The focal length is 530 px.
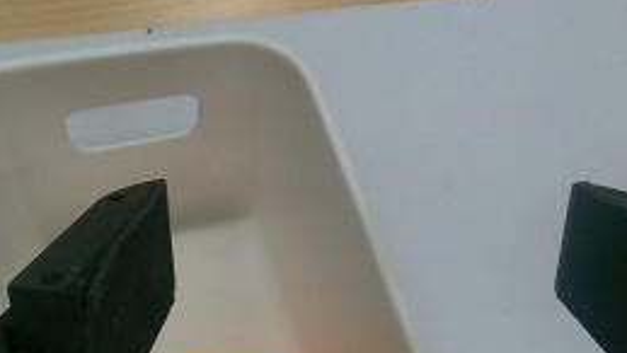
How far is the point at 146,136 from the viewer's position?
9.59 inches

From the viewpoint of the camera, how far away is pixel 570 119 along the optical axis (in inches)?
11.97

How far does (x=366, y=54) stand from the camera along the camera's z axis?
0.298m

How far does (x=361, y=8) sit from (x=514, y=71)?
97 millimetres

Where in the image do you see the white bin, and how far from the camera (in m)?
(349, 242), 0.143 m

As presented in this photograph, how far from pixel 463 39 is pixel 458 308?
6.51 inches

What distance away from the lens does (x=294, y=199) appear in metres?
0.182

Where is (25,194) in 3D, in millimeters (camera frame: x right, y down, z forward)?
(-95, 6, 172)

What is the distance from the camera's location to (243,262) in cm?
21.8

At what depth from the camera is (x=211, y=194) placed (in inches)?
8.28

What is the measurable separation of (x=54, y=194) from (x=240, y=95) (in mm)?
74

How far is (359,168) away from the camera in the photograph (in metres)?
0.261

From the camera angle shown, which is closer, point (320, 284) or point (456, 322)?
point (320, 284)

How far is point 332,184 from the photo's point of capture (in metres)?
0.146

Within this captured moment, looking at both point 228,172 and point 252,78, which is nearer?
point 252,78

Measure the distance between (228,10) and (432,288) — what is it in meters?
0.201

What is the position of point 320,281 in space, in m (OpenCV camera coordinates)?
(0.002, 0.035, 0.175)

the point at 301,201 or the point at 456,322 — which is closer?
the point at 301,201
